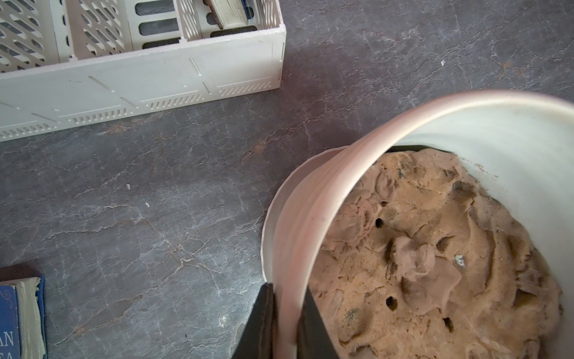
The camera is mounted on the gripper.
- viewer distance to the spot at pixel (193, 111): 24.3 cm
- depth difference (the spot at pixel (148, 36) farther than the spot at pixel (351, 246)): 10.2 cm
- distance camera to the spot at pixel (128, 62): 15.8 cm
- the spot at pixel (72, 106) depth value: 19.2 cm
